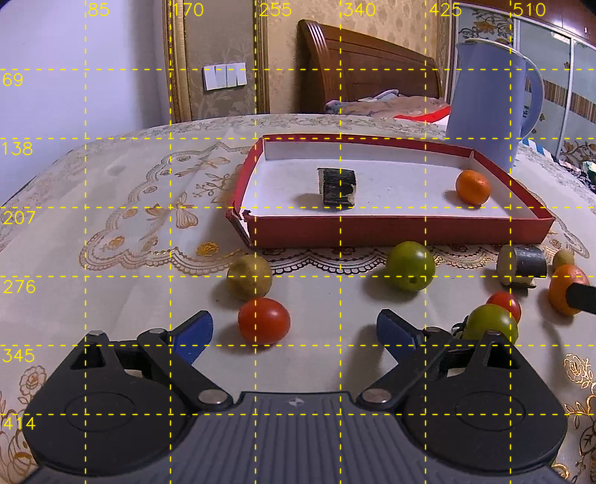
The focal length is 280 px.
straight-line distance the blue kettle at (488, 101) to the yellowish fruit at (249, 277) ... 18.6 in.
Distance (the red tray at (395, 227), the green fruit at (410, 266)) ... 1.6 in.
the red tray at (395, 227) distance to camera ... 7.8 in.
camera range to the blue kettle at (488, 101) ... 13.3 in.
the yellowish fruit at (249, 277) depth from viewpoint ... 6.5 in.
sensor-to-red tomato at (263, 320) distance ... 5.5 in.
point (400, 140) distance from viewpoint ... 13.7 in.
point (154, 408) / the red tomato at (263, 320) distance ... 3.6 in.
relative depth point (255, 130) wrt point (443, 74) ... -70.6 in.
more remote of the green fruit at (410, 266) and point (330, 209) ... Point (330, 209).
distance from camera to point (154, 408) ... 2.0 in.
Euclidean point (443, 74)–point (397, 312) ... 127.5 in.
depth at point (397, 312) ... 6.6 in.
